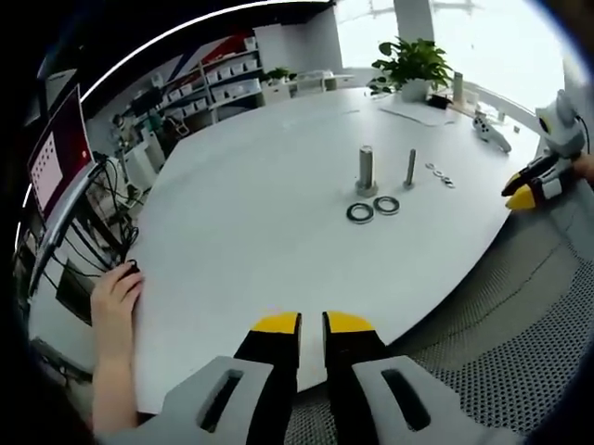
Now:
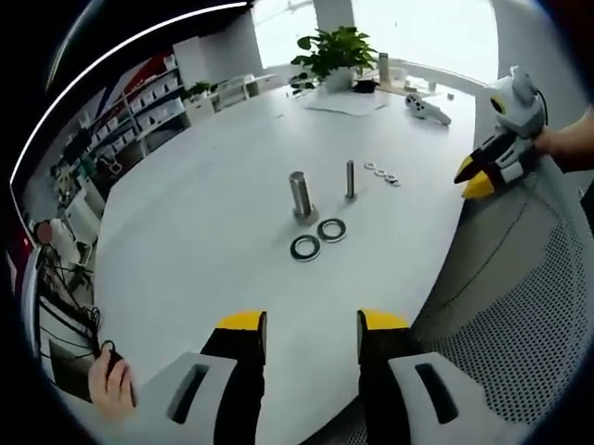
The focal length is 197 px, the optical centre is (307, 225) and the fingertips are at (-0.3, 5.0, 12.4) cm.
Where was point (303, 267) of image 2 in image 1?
[355, 229]
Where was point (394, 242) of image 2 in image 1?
[440, 229]
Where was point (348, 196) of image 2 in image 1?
[406, 182]
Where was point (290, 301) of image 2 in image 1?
[336, 253]
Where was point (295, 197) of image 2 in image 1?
[361, 166]
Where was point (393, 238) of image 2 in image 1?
[439, 225]
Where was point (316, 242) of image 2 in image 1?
[371, 211]
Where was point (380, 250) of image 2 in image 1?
[427, 232]
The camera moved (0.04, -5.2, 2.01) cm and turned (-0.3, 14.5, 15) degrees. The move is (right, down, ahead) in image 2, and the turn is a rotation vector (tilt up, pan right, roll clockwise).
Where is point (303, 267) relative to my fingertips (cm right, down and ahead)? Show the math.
Match in image 1: (355, 229)
Lens distortion: small
Corrected for the turn = (355, 229) rotated by (0.3, -14.5, -15) degrees = (304, 222)
Shift in y = 222 - 267 = -45 px
Pixels from centre = 222 - 225 = -3 px
Depth = (focal length · move down - pixels from centre · move ahead) / shift = (197 · (-5.2) - (-3) · 2.01) / (-45) = (-1024.4 - (-6.03)) / (-45) = -1018.37 / (-45) = 22.6 cm
Right of the camera = (x - centre x) · depth / focal length = (303 - 307) · 22.6 / 197 = -0.5 cm
Down from the camera = (y - centre y) · depth / focal length = (267 - 225) · 22.6 / 197 = 4.8 cm
From the fingertips = (right, down, depth) - fingertips = (-0.5, 4.8, 22.6) - (-0.3, 5.0, 12.4) = (-0.2, -0.2, 10.2) cm
Would the fingertips close on that exact spot? no
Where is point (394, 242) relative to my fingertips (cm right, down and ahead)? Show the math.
Match in image 1: (440, 229)
Lens distortion: too large to triangulate
Depth ≈ 21.7 cm
Right of the camera ≈ 10.4 cm
Down from the camera ≈ 2.1 cm
From the fingertips = (right, down, depth) - fingertips = (10.4, 2.1, 21.7) - (-0.3, 5.0, 12.4) = (10.7, -2.9, 9.3) cm
Would the fingertips close on that exact spot? no
